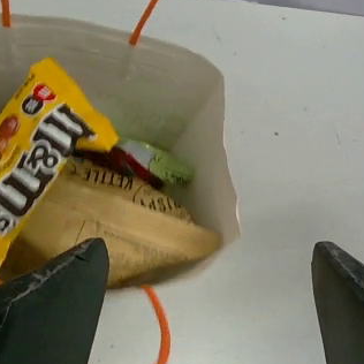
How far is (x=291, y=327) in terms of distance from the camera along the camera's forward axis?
0.561m

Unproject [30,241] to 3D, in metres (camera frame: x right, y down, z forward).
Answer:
(-0.092, 0.037, 0.285)

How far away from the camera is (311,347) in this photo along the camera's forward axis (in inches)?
22.10

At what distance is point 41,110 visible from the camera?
10.19 inches

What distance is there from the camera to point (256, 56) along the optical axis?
67.4 cm

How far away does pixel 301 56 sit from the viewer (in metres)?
0.706

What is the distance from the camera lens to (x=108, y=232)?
29.4 centimetres

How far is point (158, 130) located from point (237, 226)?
137mm

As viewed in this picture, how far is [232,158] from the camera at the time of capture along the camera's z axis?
0.608 meters

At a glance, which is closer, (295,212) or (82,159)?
(82,159)

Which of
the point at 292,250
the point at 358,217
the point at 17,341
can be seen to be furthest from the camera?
the point at 358,217

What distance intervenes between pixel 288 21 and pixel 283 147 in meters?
0.224

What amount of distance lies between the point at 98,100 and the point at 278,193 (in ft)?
1.113

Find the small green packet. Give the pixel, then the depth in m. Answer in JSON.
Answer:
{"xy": [160, 164], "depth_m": 0.349}

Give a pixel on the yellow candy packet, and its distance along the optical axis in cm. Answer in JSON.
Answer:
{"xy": [4, 166], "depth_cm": 25.4}

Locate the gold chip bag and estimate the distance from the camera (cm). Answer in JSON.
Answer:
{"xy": [112, 228], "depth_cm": 29.4}

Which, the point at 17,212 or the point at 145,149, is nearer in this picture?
the point at 17,212

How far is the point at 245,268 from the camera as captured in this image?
0.565 meters

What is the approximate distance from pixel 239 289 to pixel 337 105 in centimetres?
34.3

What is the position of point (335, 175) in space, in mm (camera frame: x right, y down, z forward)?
(230, -10, 658)
